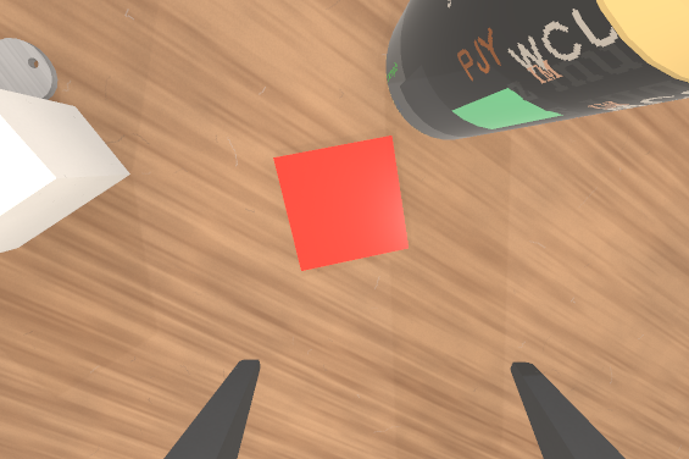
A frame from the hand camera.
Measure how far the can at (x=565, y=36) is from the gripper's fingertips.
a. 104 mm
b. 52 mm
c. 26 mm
a
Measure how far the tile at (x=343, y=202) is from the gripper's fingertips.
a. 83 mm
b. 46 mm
a
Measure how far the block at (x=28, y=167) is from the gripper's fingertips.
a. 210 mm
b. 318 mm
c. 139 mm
c
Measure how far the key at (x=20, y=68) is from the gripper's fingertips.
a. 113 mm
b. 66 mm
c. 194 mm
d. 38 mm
c
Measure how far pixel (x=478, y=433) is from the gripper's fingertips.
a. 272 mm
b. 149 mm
b
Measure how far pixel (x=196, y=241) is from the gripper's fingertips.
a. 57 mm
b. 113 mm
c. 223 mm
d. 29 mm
b
